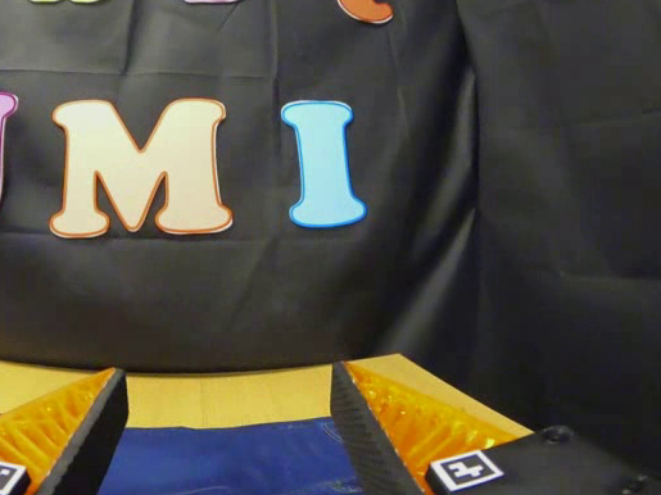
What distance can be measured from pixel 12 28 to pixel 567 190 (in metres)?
1.296

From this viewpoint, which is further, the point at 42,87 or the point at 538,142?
the point at 538,142

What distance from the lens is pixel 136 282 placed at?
69.4 centimetres

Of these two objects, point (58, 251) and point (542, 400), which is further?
point (542, 400)

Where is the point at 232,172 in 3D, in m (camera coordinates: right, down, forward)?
(-0.182, -0.159, 0.740)

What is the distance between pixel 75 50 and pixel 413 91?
760 millimetres

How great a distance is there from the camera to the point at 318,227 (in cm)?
83.3

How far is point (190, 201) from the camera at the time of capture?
2.334 ft

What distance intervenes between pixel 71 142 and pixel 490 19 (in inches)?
42.64

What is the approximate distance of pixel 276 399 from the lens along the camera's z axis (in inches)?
28.45

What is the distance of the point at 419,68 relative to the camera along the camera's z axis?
2.966 ft

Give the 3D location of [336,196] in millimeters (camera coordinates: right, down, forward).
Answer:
(15, -117, 839)

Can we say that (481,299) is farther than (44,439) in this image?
Yes

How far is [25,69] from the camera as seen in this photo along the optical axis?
1.772 ft

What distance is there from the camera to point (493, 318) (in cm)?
105.3

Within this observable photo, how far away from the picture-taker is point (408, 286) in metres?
0.992

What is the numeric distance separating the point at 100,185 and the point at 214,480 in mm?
585
